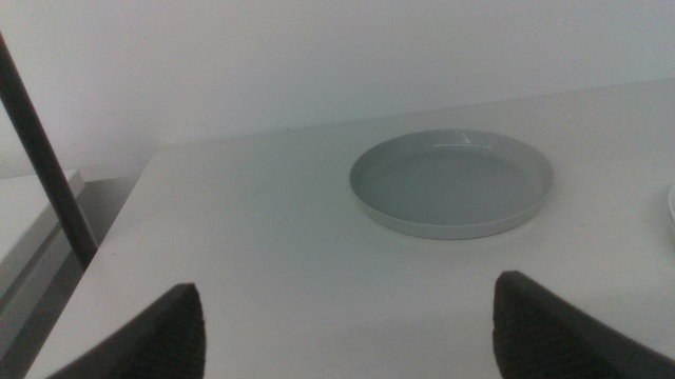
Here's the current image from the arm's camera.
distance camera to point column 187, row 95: 61.0 cm
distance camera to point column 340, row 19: 57.6 cm
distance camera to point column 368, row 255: 39.6 cm
